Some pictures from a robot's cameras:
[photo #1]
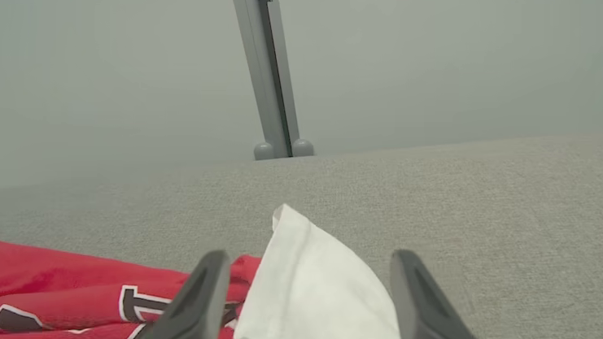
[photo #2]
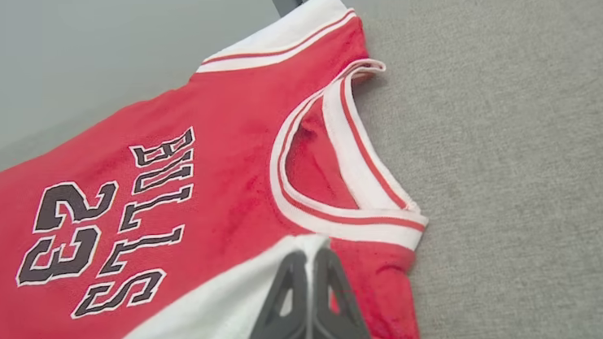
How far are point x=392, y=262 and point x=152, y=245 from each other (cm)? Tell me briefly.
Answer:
That's roughly 15.2cm.
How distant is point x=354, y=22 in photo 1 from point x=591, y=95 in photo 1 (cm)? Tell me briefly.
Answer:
They're about 40.2cm apart.
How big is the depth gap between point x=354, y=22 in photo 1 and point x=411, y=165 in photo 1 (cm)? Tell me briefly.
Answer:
It's 27.2cm deeper.
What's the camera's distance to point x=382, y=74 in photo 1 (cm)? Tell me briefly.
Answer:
The depth is 67.9cm.
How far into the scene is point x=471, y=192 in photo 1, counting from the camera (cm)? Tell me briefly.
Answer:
Looks like 31.5cm.
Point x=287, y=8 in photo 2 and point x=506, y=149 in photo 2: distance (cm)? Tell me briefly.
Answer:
It's about 61.1cm.
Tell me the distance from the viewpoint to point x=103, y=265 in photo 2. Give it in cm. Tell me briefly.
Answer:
Approximately 25.4cm.
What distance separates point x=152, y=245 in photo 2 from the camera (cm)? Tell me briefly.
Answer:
24.6cm.
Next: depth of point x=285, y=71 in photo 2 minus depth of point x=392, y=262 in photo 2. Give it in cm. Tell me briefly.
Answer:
About 14.0cm further away.
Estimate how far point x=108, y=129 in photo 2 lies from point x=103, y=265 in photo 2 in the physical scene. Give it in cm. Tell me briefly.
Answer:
About 16.3cm apart.
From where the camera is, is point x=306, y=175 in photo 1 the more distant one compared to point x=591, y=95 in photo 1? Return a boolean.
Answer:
false
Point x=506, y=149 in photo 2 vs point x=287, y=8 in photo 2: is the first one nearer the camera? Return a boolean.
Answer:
true
